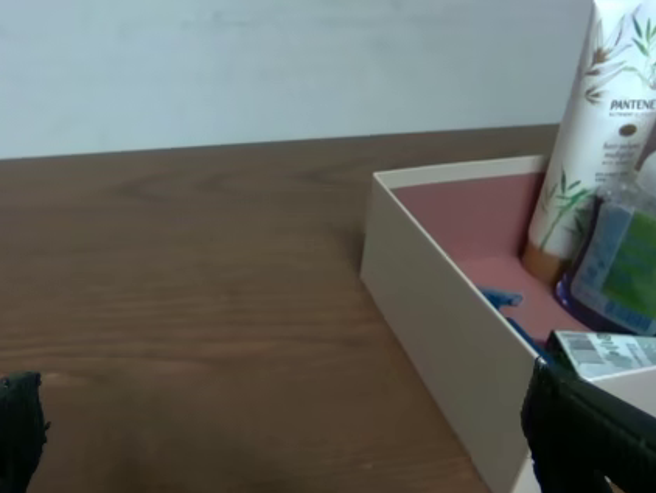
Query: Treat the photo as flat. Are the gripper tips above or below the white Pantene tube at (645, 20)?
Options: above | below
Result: below
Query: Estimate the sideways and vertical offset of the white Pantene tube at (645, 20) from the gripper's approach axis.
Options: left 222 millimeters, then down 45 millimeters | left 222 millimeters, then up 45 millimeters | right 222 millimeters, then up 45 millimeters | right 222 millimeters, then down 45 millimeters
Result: right 222 millimeters, then up 45 millimeters
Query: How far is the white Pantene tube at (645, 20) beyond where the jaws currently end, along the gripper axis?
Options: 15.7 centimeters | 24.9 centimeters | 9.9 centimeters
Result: 24.9 centimeters
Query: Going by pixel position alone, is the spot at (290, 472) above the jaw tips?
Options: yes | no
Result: no
